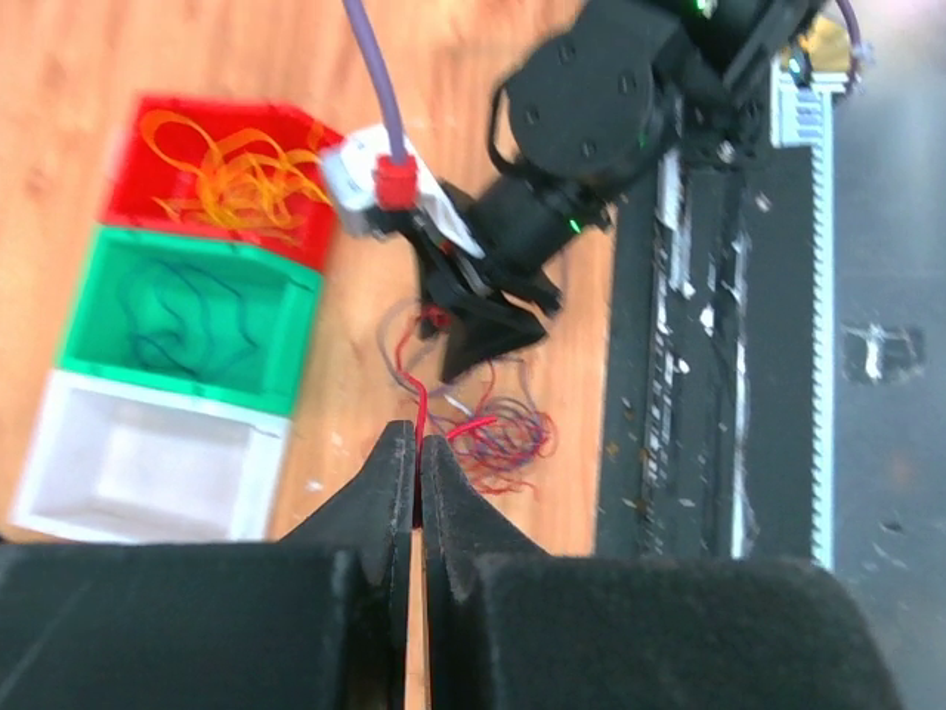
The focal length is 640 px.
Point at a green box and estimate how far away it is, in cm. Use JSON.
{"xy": [198, 306], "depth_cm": 56.9}
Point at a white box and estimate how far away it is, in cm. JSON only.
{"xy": [154, 462], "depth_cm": 55.0}
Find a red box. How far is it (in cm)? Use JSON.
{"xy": [286, 213], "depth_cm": 54.3}
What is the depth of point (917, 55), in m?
0.520
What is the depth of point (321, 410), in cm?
53.9
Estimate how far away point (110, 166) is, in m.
0.617
